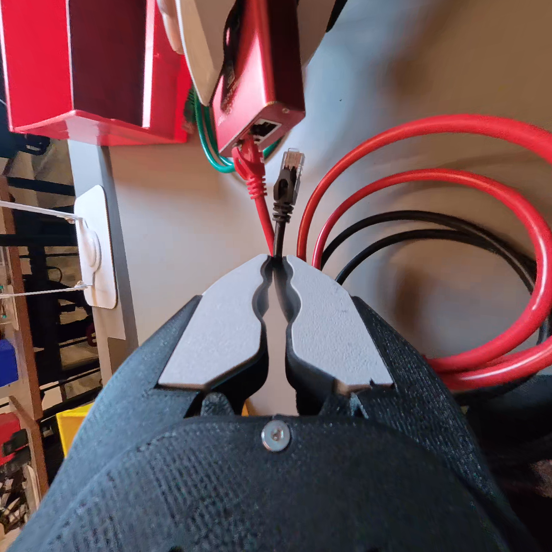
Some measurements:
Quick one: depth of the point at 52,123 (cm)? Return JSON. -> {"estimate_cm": 23.2}
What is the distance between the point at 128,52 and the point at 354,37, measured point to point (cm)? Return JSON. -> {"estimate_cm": 27.1}
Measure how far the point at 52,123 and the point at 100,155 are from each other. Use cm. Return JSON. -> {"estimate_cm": 21.4}
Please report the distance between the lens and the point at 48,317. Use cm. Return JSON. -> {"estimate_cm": 131.6}
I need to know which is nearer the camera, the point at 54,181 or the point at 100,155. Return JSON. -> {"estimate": "point at 100,155"}
